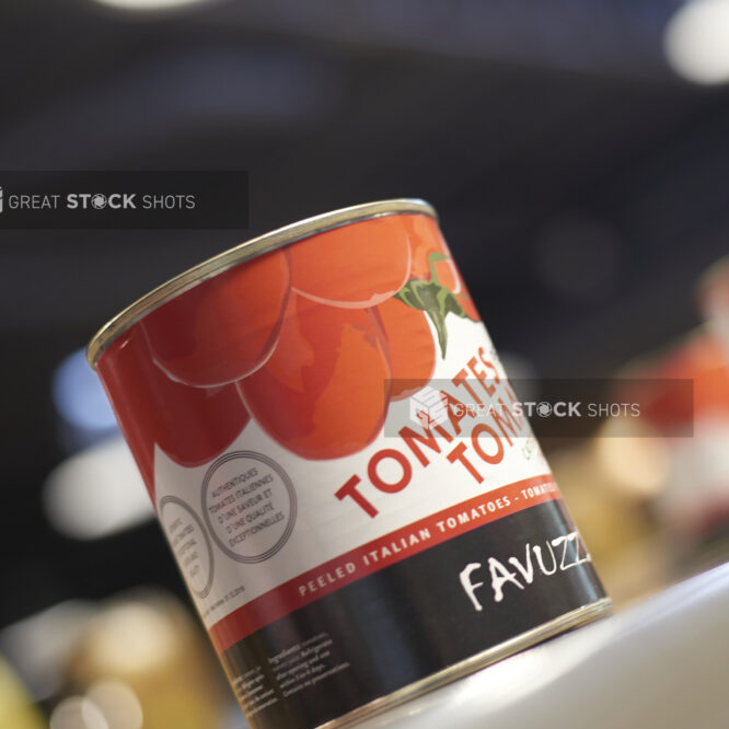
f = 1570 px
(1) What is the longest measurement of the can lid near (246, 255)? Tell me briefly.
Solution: Around 0.100 meters long.
